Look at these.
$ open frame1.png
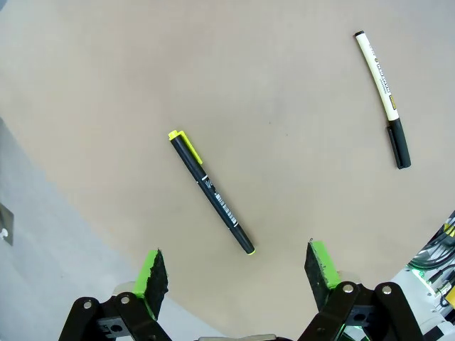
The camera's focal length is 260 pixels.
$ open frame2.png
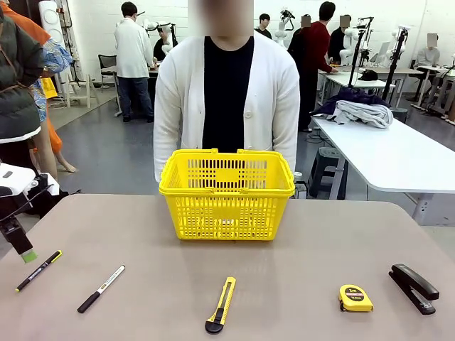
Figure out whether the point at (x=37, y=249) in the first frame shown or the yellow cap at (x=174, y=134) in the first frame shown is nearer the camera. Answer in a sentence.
It looks like the yellow cap at (x=174, y=134) in the first frame shown is nearer.

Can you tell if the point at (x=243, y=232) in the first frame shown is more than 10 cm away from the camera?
yes

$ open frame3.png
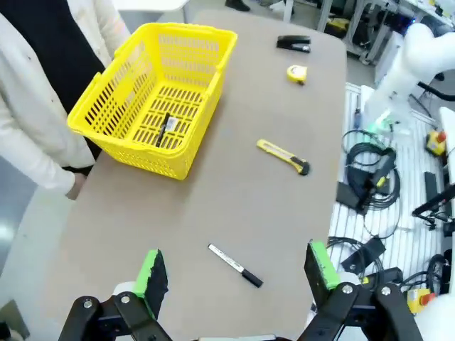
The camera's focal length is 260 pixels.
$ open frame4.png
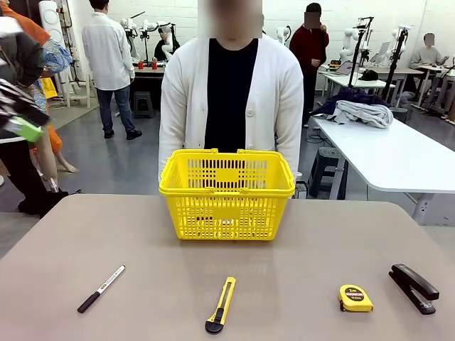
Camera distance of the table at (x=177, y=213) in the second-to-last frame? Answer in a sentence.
It's roughly 55.3 cm from the lens.

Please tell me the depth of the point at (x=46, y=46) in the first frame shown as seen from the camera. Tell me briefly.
Around 20.0 cm.

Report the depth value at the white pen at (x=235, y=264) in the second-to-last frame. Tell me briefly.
Roughly 50.3 cm from the viewpoint.

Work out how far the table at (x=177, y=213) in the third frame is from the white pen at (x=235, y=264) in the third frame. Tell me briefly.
Straight line: 16.8 cm.

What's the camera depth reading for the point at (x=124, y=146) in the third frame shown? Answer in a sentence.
Its depth is about 40.6 cm.

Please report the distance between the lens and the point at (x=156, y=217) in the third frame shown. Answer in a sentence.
Its depth is about 54.8 cm.

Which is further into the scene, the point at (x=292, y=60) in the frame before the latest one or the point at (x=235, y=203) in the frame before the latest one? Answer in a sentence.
The point at (x=292, y=60) in the frame before the latest one is more distant.

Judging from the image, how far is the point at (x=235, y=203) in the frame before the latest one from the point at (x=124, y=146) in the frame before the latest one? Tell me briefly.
27.2 cm or so.

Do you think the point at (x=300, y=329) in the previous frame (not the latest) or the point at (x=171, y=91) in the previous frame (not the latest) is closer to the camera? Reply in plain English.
The point at (x=300, y=329) in the previous frame (not the latest), I think.

